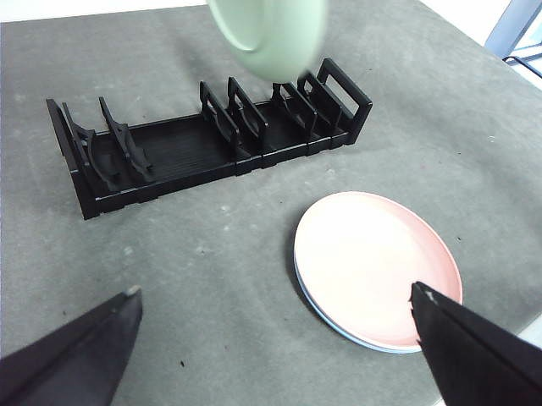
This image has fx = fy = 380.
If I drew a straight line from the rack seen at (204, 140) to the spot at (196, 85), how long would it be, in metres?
I get 0.137 metres.
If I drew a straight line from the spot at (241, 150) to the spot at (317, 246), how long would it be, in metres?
I get 0.163 metres.
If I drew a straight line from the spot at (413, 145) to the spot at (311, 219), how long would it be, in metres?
I get 0.274 metres.
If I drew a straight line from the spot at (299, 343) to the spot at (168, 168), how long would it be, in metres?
I get 0.270 metres.
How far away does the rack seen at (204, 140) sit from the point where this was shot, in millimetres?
It's about 541 millimetres away.
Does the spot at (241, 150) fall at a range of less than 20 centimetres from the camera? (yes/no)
No
